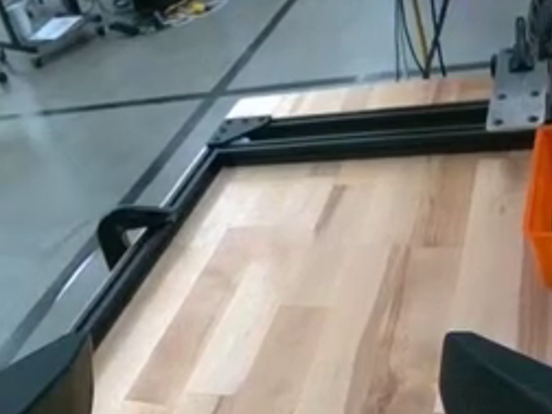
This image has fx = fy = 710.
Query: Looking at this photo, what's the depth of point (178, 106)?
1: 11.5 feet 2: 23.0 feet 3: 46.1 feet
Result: 1
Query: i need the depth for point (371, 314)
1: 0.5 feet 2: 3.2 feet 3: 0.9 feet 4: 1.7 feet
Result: 4
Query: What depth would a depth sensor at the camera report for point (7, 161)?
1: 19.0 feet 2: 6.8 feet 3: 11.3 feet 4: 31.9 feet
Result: 3
